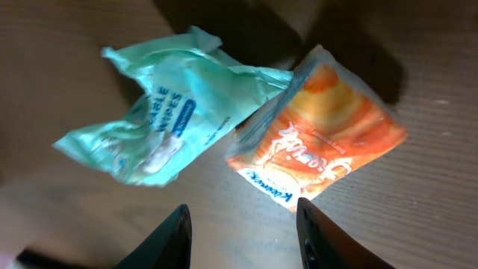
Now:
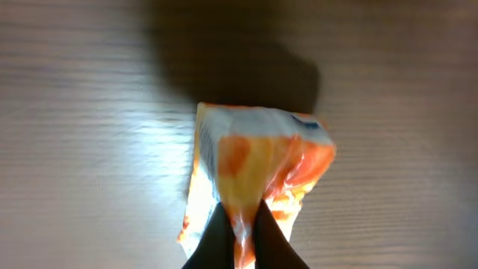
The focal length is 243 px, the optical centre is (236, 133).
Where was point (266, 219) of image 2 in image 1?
on the gripper
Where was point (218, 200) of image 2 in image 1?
moved
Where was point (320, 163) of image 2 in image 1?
moved
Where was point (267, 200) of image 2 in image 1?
moved
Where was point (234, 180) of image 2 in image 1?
moved
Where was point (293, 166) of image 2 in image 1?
moved
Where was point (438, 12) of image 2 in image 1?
out of view
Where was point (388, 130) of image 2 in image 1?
out of view
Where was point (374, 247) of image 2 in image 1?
out of view
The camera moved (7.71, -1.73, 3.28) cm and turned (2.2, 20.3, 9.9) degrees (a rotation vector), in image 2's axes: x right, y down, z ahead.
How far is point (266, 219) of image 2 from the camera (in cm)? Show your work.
Match in image 1: it moves with the camera, so can't triangulate
Depth ~ 7.5 cm
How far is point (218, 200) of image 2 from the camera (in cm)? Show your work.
Match in image 1: it moved, so can't triangulate
Depth ~ 8.7 cm
